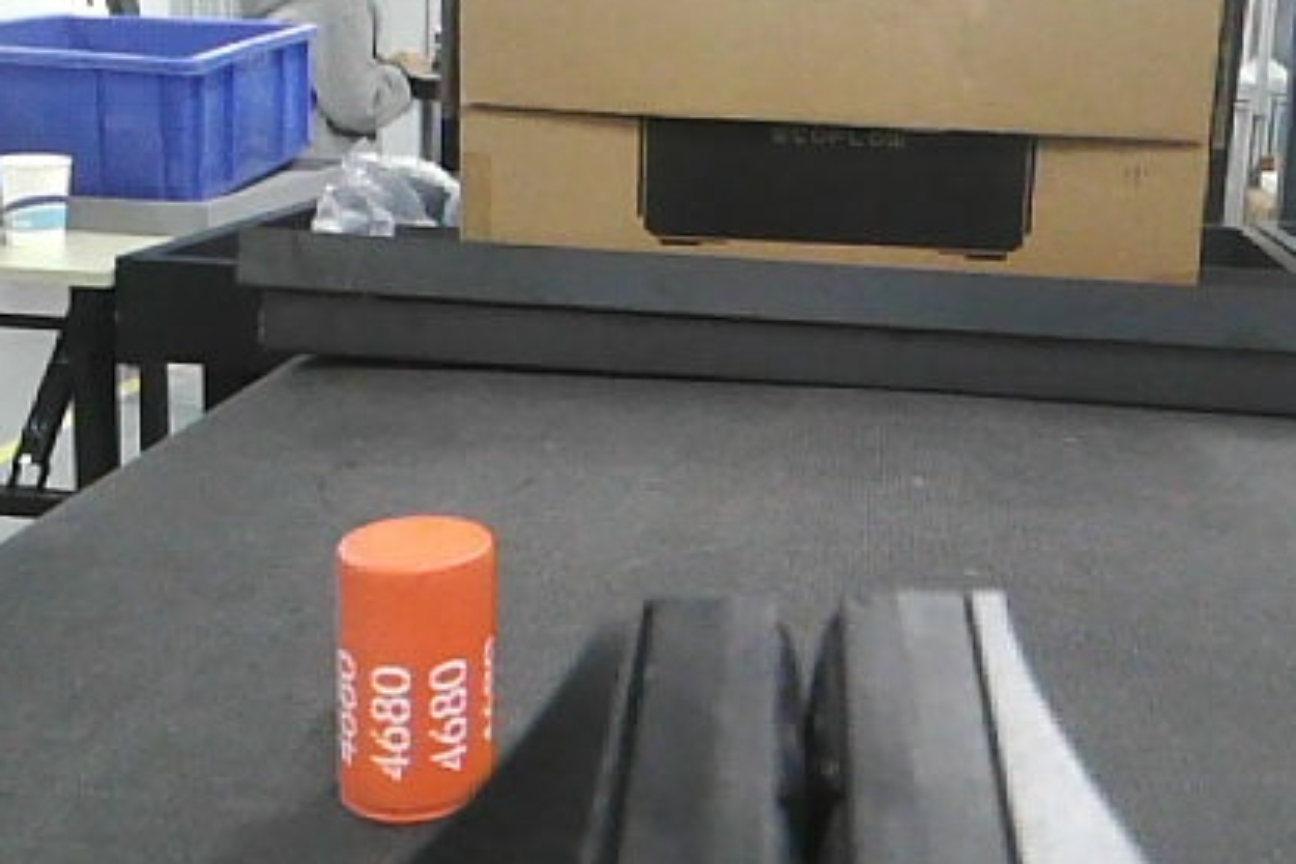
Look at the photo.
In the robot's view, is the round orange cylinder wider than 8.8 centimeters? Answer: nope
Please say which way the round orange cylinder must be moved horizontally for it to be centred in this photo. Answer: right
